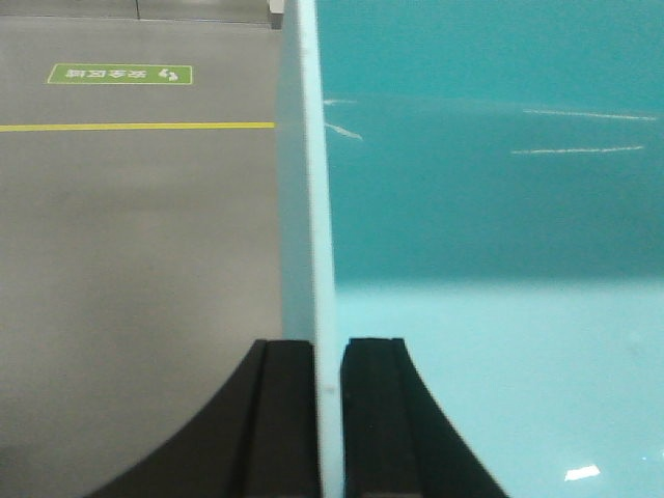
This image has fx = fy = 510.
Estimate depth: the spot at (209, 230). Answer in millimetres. about 1861 millimetres
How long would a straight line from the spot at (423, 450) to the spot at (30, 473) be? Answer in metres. about 1.305 metres
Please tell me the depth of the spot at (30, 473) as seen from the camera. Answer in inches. about 43.5 inches
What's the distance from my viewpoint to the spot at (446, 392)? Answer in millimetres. about 223 millimetres
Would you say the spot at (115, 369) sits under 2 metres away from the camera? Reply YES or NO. YES
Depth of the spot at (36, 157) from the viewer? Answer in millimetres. about 2084 millimetres
